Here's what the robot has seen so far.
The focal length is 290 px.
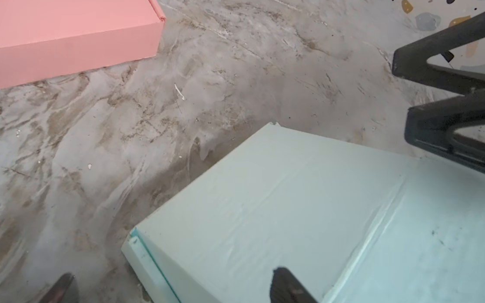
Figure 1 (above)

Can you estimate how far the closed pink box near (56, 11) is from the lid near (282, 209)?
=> It's about 21.5 centimeters.
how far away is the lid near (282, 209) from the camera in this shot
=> The depth is 17.6 centimeters.
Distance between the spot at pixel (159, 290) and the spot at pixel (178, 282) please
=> roughly 1.9 centimeters
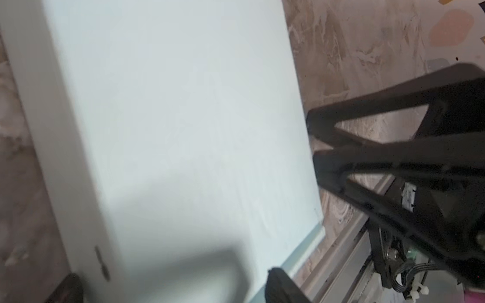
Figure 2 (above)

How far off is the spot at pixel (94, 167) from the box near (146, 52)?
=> Close to 3.3 centimeters.
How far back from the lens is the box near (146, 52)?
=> The camera is 7.7 centimeters from the box near (146, 52).
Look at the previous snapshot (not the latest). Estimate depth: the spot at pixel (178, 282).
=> It's 15.7 centimeters away.
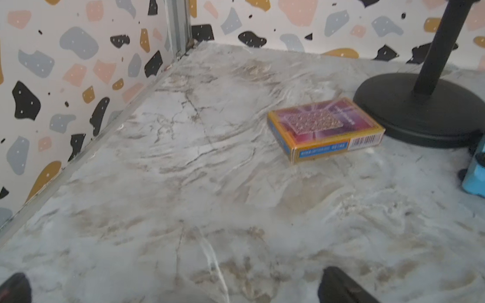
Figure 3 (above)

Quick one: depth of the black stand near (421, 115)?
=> About 32.8 centimeters from the camera.
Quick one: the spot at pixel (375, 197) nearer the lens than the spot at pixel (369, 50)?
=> Yes
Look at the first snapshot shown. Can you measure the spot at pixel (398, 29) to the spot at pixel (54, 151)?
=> I'd say 55.6 centimeters.
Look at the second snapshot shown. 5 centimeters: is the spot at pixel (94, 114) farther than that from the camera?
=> Yes
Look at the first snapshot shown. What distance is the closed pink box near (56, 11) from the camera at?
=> Close to 19.8 centimeters.
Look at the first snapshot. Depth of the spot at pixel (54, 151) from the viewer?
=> Roughly 19.9 centimeters from the viewpoint.
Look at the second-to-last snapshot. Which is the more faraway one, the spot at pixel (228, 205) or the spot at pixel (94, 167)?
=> The spot at pixel (228, 205) is deeper.
